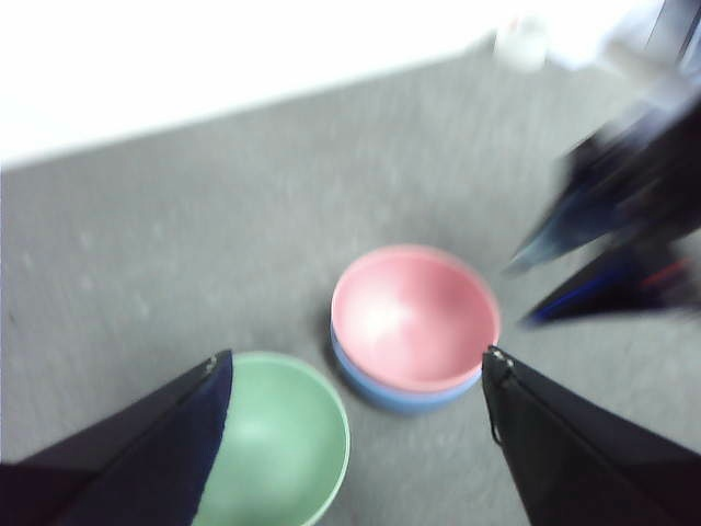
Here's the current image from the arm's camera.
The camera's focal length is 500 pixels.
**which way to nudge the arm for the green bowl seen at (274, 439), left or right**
left

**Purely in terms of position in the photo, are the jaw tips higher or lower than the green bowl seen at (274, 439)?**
higher

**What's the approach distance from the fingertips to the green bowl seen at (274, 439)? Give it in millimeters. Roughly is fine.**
239 mm

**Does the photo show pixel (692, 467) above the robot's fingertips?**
no

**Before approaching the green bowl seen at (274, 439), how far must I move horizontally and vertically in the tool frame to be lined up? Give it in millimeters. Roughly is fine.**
left 74 mm and down 224 mm

